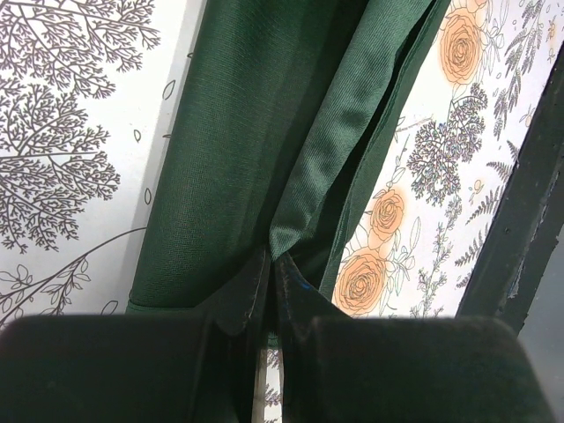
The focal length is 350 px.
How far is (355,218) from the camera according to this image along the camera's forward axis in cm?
16.0

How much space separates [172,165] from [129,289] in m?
0.048

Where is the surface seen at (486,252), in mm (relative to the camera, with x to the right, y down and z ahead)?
(163, 29, 263)

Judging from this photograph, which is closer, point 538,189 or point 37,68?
point 37,68

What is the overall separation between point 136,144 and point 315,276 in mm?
85

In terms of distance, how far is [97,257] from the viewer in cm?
11.9

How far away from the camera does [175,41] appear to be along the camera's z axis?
0.118 m

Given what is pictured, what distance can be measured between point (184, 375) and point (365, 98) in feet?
0.378

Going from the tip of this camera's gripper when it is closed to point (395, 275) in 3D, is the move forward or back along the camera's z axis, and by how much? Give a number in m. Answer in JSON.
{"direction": "forward", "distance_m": 0.059}

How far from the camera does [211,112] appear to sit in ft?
0.403

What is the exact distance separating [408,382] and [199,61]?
11.9 cm

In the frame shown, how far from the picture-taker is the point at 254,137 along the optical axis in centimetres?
13.5

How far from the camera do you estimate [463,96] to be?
0.208 metres

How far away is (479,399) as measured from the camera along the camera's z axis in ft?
0.095

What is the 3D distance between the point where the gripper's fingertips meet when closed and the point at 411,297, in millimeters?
120

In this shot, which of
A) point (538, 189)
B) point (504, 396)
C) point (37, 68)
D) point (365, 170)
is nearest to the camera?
point (504, 396)

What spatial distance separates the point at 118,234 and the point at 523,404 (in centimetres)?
12.0

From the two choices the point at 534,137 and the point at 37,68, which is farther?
the point at 534,137

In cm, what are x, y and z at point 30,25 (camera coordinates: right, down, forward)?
(-6.9, -5.3, 9.7)

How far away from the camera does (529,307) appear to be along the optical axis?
33.0cm

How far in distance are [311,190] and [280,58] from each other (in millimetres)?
53

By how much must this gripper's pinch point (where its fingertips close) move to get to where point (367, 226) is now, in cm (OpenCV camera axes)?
(5.1, -1.2, 3.7)

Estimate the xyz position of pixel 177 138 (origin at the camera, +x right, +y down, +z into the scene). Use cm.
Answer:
(-3.4, -2.7, 12.2)

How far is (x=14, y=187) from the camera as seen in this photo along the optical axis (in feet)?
0.336

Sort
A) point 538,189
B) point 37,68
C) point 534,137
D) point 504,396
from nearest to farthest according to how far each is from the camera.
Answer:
1. point 504,396
2. point 37,68
3. point 534,137
4. point 538,189

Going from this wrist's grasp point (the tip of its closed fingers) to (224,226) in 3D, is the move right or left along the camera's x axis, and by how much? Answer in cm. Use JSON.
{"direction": "left", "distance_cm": 1.8}

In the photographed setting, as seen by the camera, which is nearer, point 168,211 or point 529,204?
point 168,211
